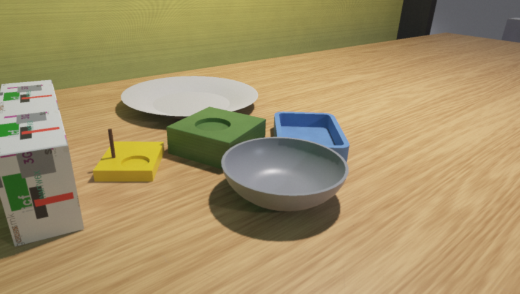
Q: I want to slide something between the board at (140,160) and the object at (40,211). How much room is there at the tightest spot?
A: 2 cm
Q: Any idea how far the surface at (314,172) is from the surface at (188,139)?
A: 15 cm
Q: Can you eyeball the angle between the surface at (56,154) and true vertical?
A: 0 deg
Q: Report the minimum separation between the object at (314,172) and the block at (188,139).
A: 1 cm
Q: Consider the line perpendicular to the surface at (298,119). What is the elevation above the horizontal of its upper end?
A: 0 deg
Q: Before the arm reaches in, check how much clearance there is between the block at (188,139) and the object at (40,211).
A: 11 cm
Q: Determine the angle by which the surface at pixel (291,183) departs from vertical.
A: 90 deg
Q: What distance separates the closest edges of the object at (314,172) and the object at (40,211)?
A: 12 cm
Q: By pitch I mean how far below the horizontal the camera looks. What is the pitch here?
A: 25 deg
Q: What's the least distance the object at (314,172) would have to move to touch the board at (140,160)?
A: 8 cm
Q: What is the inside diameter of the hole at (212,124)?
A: 4 cm
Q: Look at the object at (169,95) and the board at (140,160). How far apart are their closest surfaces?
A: 7 cm
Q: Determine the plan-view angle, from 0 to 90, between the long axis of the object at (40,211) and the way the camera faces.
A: 30 deg
